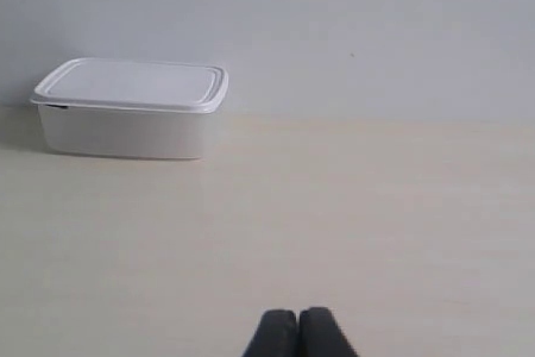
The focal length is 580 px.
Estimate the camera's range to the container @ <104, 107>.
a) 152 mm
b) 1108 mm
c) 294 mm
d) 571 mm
d)
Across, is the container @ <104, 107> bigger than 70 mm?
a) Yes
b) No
a)
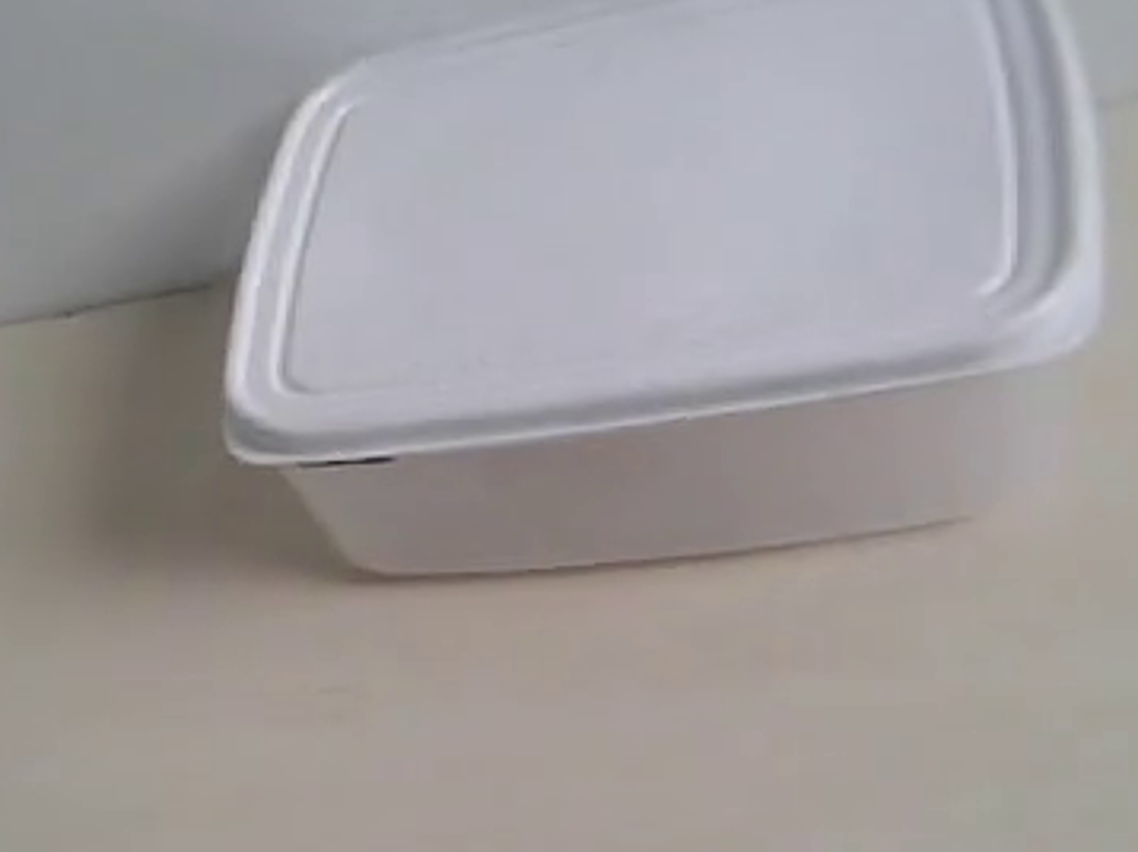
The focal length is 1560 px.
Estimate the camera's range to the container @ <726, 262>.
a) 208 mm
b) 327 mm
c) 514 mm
b)
